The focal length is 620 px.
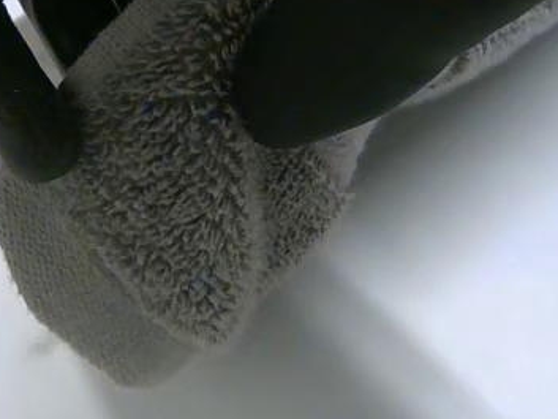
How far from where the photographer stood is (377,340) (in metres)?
0.215

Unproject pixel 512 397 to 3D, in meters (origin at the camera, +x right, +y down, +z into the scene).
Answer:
(0.068, 0.055, 0.196)

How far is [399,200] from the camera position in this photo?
0.239 m

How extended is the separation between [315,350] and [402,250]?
0.047 m

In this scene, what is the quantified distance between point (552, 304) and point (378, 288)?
0.176ft

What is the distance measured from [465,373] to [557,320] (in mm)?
33

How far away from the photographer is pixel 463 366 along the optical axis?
0.668ft

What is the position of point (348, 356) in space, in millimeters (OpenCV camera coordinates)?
(23, 49, 215)

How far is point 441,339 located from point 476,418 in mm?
26

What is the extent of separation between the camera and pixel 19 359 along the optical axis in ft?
0.862

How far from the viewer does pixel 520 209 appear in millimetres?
225

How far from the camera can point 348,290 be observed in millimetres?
226

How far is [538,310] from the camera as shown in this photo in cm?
20.6

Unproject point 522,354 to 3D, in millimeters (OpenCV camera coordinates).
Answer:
(73, 44, 201)

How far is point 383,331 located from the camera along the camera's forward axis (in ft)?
0.710

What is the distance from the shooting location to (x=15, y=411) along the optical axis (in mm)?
249
